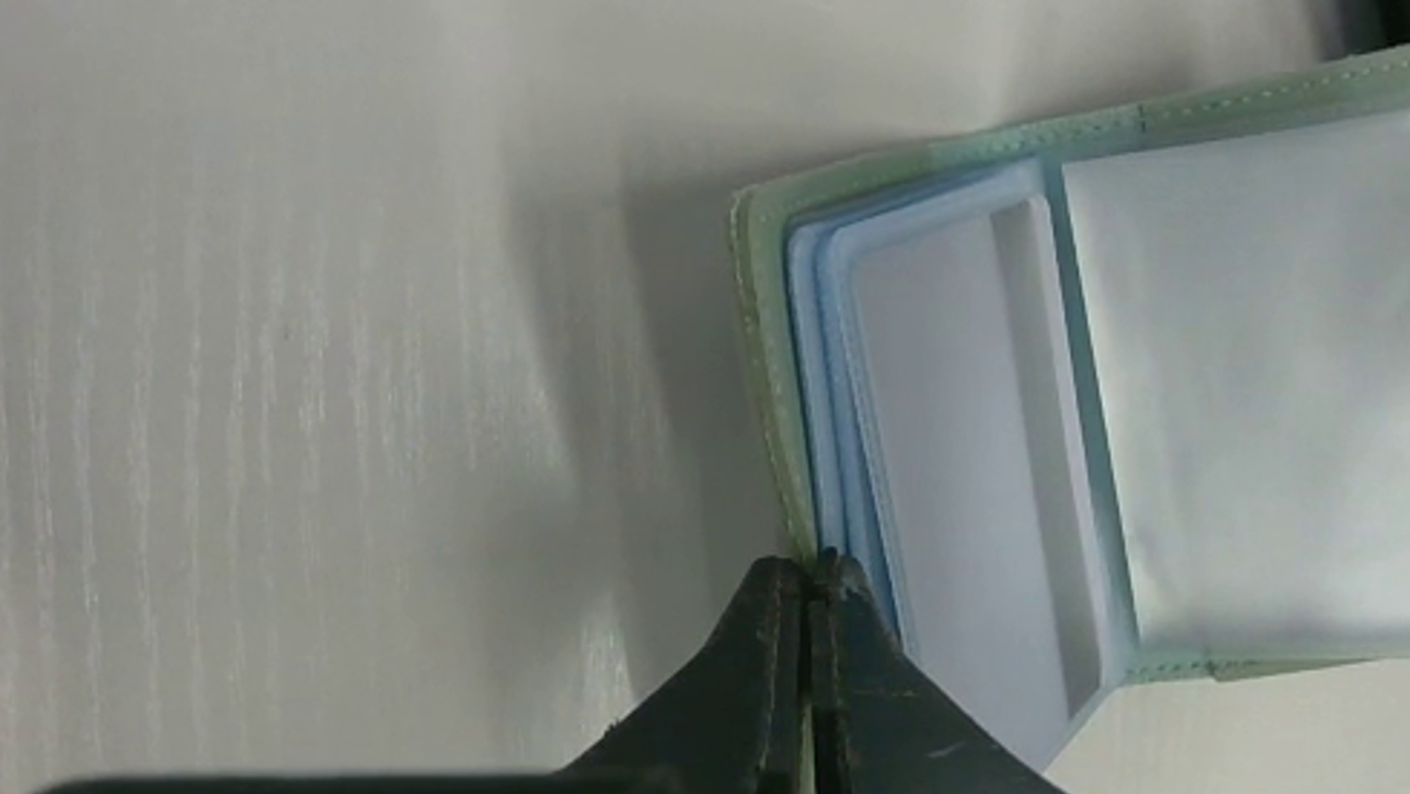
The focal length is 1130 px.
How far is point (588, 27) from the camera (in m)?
0.15
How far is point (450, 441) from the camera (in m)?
0.15
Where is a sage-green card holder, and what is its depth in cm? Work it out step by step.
Position in the image: (1163, 389)
Edge pixels: (1136, 105), (1273, 667)
Apparent span = √((1273 − 1136)² + (667 − 105)²) = 578 px
Physical span ≈ 9.5 cm
Depth = focal length × physical span ÷ apparent span = 1130 × 9.5 ÷ 578 = 18.6 cm
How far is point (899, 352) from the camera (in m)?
0.15
